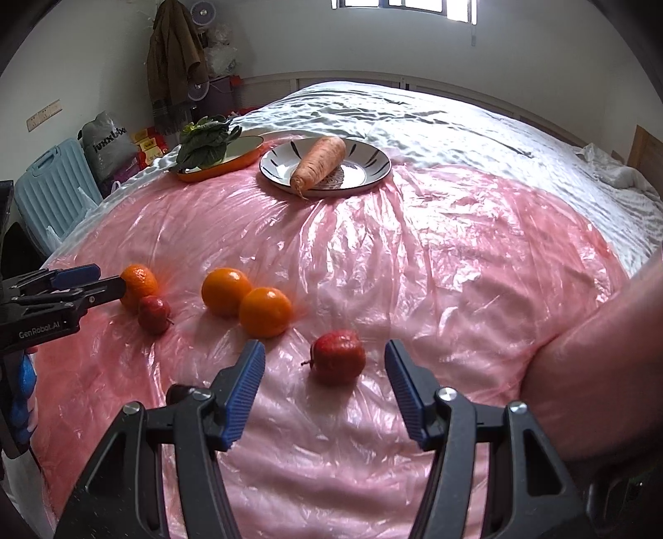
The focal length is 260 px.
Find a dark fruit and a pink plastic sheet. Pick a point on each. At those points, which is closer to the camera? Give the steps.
Dark fruit: pixel (337, 362), depth ≈ 14.5 cm
Pink plastic sheet: pixel (470, 266), depth ≈ 20.7 cm
Compare the depths: 14.5 < 20.7
Answer: dark fruit
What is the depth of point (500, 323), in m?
0.172
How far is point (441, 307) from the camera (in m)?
0.182
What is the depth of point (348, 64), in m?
1.318
